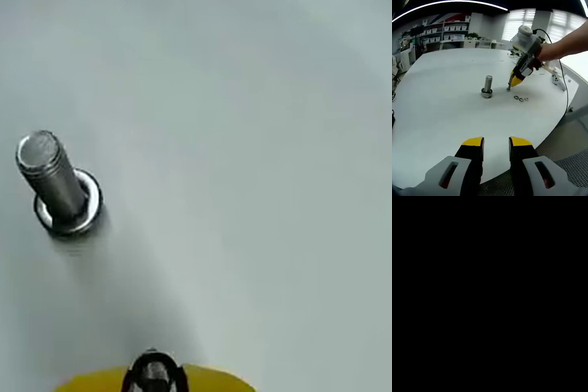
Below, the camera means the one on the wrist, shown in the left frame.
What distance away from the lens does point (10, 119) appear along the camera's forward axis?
0.588 ft

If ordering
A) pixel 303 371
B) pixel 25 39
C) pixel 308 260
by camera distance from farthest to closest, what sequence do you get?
pixel 25 39 → pixel 308 260 → pixel 303 371

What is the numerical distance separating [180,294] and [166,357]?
0.119 feet

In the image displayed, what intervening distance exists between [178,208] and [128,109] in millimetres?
77

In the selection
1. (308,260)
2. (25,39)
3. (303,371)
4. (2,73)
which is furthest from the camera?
(25,39)

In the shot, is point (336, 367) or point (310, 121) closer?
point (336, 367)

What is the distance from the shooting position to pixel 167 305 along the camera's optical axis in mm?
147

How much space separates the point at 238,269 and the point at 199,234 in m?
0.028

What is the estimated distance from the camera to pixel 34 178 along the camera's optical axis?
0.340 feet

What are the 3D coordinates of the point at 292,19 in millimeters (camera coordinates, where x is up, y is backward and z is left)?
(191, -281, -111)

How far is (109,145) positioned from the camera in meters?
0.180

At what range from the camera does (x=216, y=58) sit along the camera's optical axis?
0.749ft

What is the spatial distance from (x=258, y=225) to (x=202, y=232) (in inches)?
1.33

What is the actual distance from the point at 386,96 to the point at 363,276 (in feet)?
0.638

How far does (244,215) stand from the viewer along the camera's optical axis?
0.571 feet

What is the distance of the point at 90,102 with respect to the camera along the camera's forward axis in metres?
0.193

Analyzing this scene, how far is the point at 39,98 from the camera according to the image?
190 mm

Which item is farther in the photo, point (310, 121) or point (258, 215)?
point (310, 121)

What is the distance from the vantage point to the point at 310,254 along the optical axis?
0.171m

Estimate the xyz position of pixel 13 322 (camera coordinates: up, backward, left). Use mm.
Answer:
(-65, -128, 93)

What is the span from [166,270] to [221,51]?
0.181 metres

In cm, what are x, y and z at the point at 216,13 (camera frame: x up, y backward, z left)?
(17.7, -26.0, -2.8)

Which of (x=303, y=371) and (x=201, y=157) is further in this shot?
(x=201, y=157)
